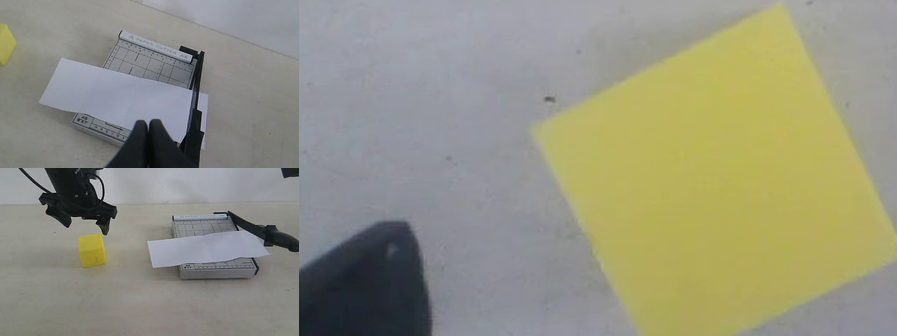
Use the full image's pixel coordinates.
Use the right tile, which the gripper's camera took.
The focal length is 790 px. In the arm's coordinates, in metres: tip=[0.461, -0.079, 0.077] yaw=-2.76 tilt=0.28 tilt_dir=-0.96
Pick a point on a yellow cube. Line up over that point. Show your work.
Yellow cube: pixel (719, 181)
Going straight down, the gripper lands at: (717, 242)
Gap right in the picture ~ 0.000 m
Gap up in the picture ~ 0.013 m
Picture right, in the arm's axes = (cos(yaw), sin(yaw)) = (cos(-2.76), sin(-2.76)) = (-0.928, -0.372)
Picture up, in the arm's axes = (-sin(yaw), cos(yaw)) = (0.372, -0.928)
Move = gap right * picture right + gap up * picture up = 0.000 * (-0.928, -0.372) + 0.013 * (0.372, -0.928) = (0.005, -0.012) m
New position = tip + move = (0.461, -0.079) + (0.005, -0.012) = (0.466, -0.091) m
Distance to move = sqrt(0.005**2 + (-0.012)**2) = 0.013 m
Already lined up (within 0.02 m)? 0.013 < 0.02, so yes
